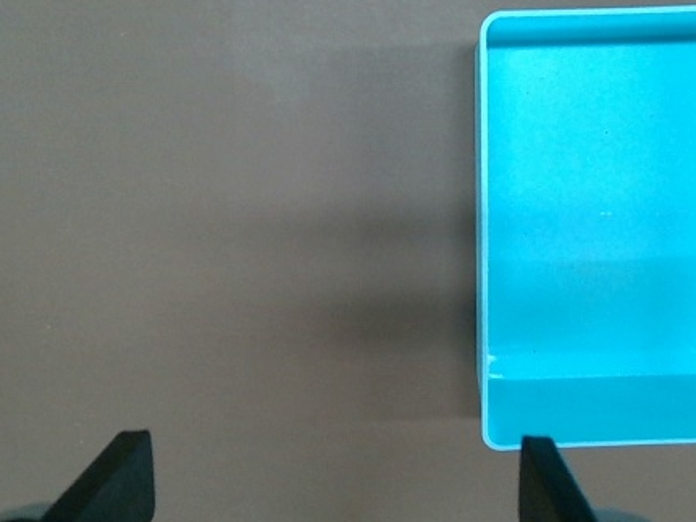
**Question:** What distance is the box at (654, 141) from the robot's fingertips?
**Answer:** 44.9 cm.

